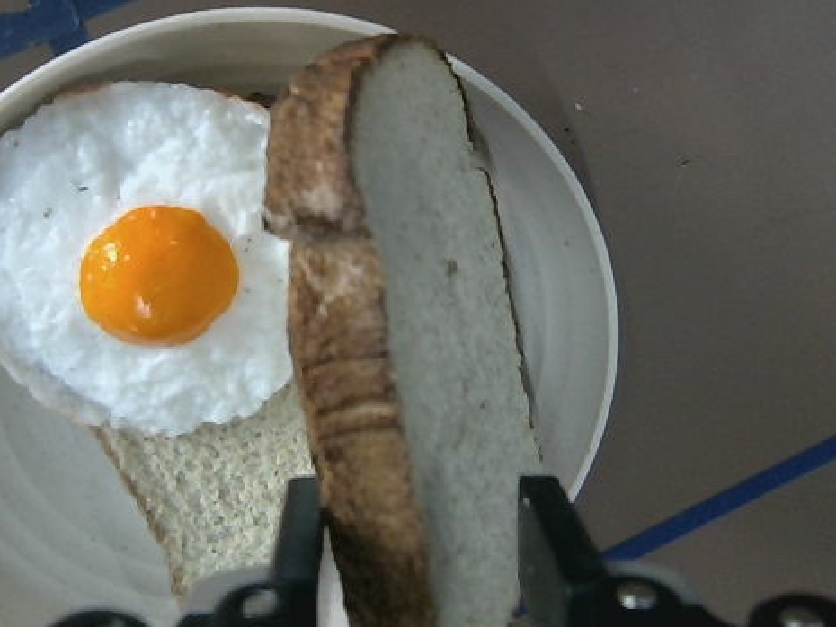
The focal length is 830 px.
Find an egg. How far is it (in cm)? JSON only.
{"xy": [119, 273], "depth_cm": 19.2}
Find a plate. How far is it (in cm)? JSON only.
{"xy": [8, 512], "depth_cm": 22.9}
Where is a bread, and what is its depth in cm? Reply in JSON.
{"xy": [403, 333], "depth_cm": 13.8}
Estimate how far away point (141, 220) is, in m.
0.193
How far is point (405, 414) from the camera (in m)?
0.135
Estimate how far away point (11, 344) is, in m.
0.201
